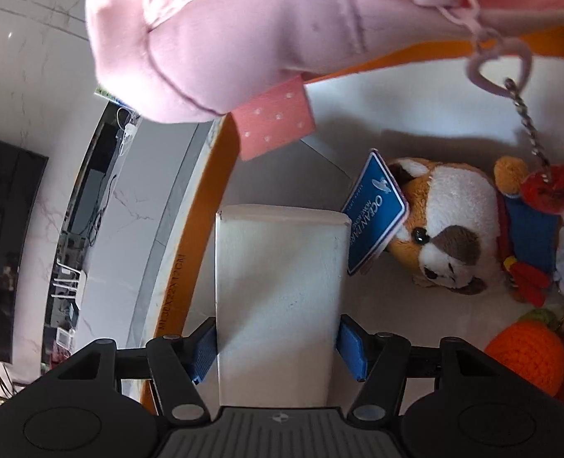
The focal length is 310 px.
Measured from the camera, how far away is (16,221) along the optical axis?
119.2 centimetres

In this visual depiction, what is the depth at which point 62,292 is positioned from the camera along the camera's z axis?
1480 millimetres

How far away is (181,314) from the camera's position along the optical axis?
0.168 meters

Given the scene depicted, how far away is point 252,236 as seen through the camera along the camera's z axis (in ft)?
0.380

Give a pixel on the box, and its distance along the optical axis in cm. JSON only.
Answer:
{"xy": [279, 303], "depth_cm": 12.0}

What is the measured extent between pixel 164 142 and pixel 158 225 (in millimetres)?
448

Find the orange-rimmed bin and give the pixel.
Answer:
(212, 203)

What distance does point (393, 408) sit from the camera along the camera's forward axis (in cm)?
5.8

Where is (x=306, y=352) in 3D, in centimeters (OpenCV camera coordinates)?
(1.0, 5.2, 12.4)

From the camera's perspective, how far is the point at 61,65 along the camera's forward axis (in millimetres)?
1238

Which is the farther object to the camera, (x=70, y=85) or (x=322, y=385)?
(x=70, y=85)

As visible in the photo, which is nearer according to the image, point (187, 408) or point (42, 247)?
point (187, 408)

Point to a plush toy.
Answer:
(456,229)

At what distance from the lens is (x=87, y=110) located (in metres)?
1.406

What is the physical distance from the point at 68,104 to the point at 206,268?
1779 mm

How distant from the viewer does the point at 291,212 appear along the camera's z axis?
117 millimetres

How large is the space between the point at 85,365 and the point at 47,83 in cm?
189.9

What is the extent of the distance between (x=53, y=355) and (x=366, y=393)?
84.80 inches

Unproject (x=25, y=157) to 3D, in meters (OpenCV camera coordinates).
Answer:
(-1.340, -0.404, 1.181)

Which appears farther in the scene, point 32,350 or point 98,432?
point 32,350
